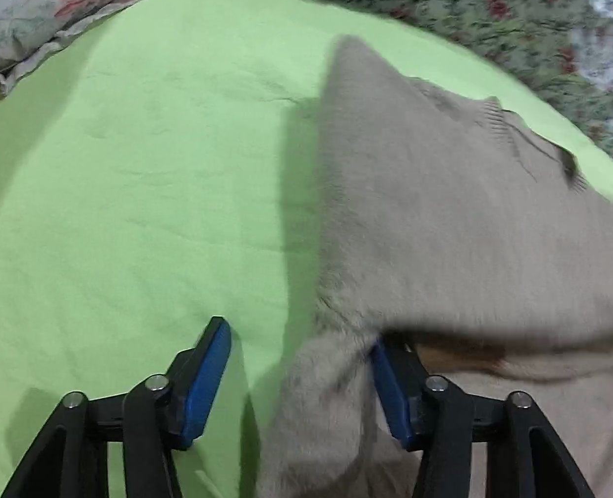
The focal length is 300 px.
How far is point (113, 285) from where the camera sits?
13.4 cm

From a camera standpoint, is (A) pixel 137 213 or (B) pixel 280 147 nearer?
(A) pixel 137 213

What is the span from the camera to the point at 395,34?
0.30m

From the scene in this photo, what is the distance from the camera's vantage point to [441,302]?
0.389ft

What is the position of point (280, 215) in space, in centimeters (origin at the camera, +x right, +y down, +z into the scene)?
(-1.4, -1.9, 16.9)

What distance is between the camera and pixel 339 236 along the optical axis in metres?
0.13

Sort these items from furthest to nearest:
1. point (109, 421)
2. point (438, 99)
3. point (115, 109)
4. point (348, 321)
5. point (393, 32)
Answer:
point (393, 32), point (438, 99), point (115, 109), point (348, 321), point (109, 421)

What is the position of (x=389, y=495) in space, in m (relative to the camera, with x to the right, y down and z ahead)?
(0.038, 0.112, 0.100)

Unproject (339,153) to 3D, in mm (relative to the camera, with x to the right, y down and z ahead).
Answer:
(17, -48, 147)

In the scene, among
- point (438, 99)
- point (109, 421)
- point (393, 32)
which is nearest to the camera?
point (109, 421)

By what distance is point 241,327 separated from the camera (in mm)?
140

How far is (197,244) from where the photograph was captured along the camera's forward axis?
0.15 m

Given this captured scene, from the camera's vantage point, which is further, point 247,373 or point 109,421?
point 247,373

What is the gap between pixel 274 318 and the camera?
0.474ft

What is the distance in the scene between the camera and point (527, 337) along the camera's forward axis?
0.13 meters

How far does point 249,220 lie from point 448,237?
10.5cm

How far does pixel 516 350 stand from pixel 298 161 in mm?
177

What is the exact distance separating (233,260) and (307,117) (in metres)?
0.12

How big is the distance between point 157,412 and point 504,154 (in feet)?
0.94

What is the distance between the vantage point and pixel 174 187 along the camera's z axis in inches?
6.46

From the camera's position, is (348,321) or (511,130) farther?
(511,130)

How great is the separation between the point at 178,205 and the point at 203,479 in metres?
0.14

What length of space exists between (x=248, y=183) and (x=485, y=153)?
182 mm
